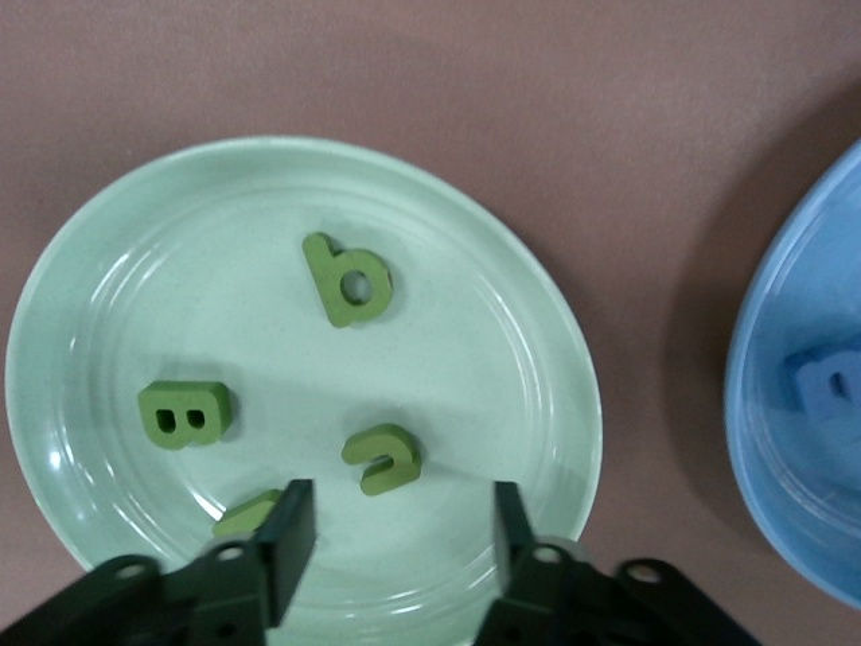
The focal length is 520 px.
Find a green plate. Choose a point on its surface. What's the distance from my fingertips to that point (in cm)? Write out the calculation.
Where the fingertips would meet: at (402, 525), depth ~ 16.4 cm
Green plate: at (82, 268), depth ~ 16.4 cm
Ahead = object depth - fingertip depth = 16.4 - 16.4 = 0.0 cm
Right of the fingertips ~ -10.1 cm
Down from the fingertips ~ -8.1 cm
Total distance = sqrt(ahead**2 + right**2 + down**2) = sqrt(0.0**2 + (-10.1)**2 + (-8.1)**2) = 12.9 cm
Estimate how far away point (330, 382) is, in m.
0.19
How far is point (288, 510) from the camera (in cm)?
13.9
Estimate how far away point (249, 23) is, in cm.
16.0
